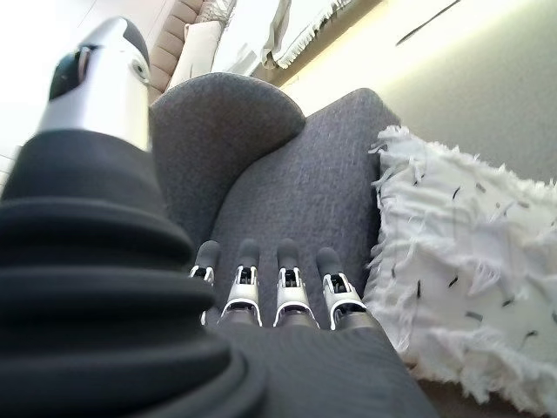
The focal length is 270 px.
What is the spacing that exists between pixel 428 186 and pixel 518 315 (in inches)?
7.84

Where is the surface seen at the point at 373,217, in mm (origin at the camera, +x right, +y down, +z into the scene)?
(206, 43, 492)

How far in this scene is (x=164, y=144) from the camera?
869mm

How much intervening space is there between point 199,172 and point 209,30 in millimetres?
1664

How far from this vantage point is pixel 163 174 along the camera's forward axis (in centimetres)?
87.7

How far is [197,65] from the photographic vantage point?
2023 mm

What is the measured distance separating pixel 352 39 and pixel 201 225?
3.393ft

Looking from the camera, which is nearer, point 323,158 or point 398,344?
point 398,344

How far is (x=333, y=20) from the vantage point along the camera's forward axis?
1169 millimetres

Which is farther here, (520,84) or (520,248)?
(520,84)

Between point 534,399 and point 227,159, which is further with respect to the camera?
point 227,159

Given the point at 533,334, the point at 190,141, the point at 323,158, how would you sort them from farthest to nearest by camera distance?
the point at 190,141, the point at 323,158, the point at 533,334

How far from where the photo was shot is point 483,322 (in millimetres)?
360

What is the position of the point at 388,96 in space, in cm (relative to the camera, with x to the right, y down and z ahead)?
(48.4, -36.4, 103.4)

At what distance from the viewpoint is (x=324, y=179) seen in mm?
540

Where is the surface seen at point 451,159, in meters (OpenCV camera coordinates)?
(0.314, -0.055, 0.454)

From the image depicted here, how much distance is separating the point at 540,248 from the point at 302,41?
3.993 feet

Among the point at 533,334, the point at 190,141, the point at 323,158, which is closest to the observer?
the point at 533,334

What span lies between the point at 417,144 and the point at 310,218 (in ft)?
0.739

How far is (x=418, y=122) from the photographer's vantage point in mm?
886

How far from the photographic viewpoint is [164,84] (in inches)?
99.63

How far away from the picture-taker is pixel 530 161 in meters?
0.616

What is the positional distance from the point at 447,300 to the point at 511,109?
0.606 metres
